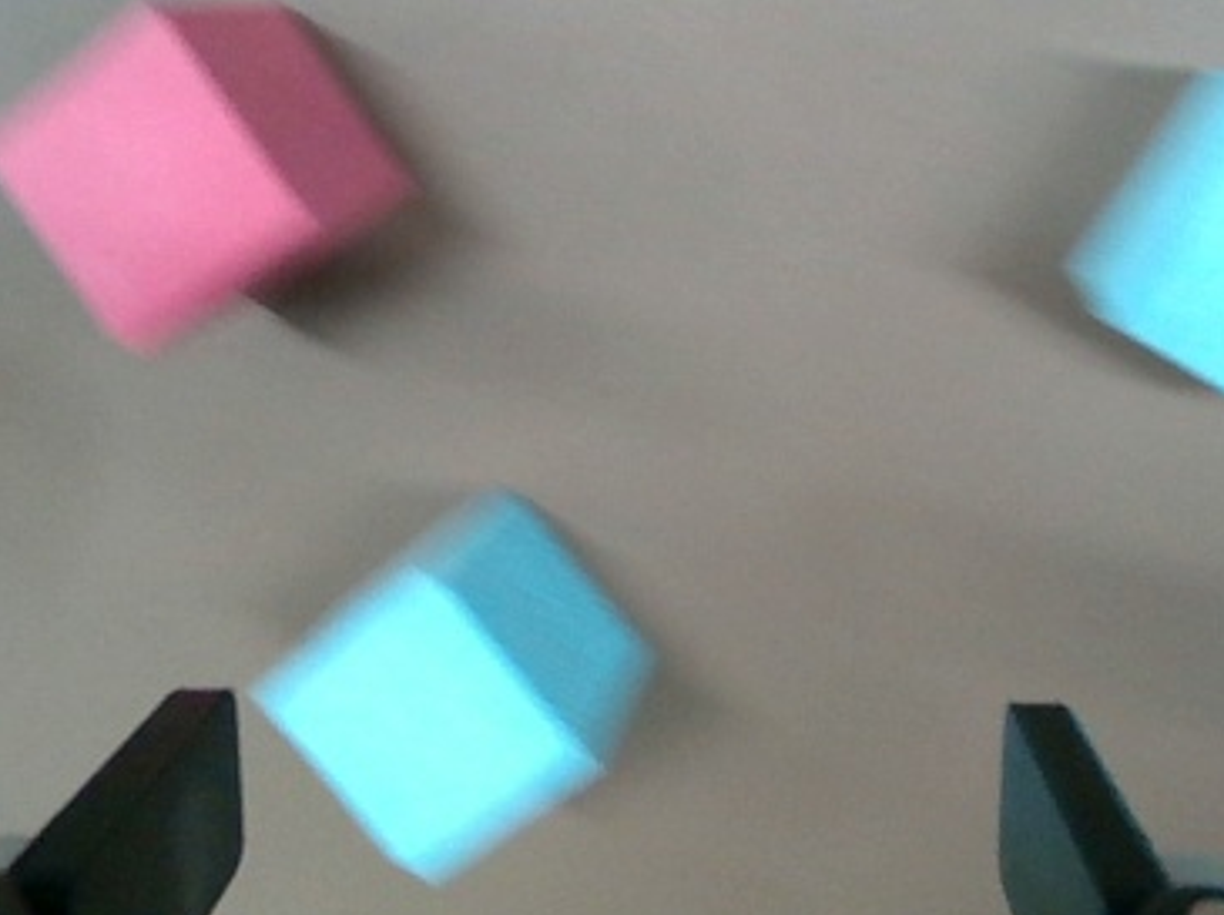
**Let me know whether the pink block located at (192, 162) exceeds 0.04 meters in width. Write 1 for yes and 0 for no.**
1

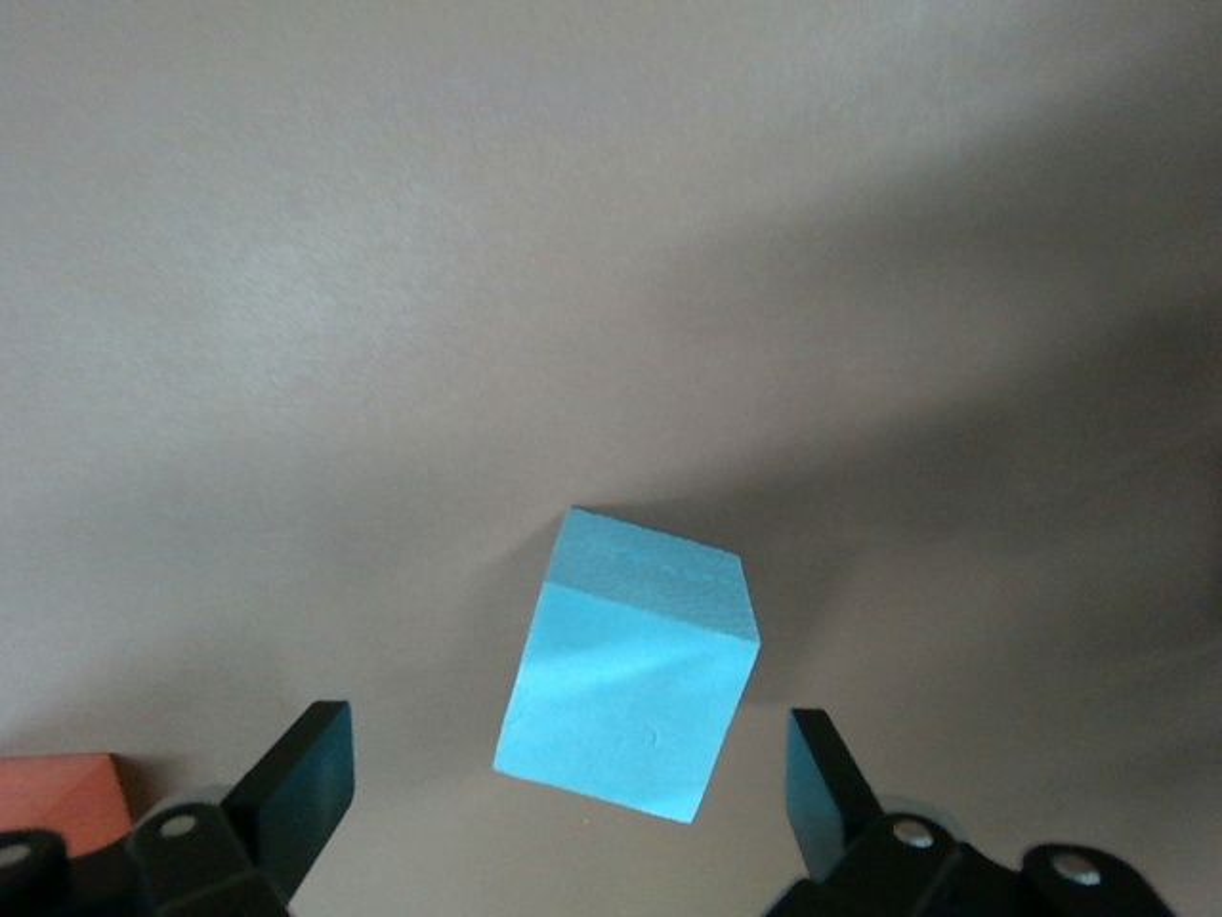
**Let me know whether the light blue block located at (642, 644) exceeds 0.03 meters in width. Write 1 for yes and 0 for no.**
1

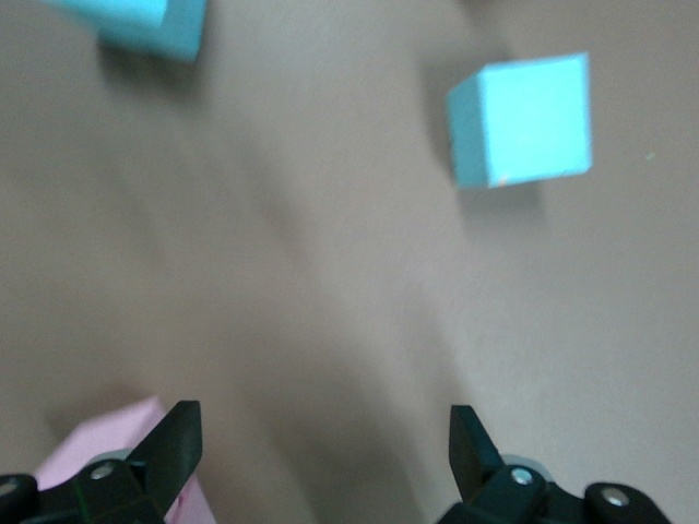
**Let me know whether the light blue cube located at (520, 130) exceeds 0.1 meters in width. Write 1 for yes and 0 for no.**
0

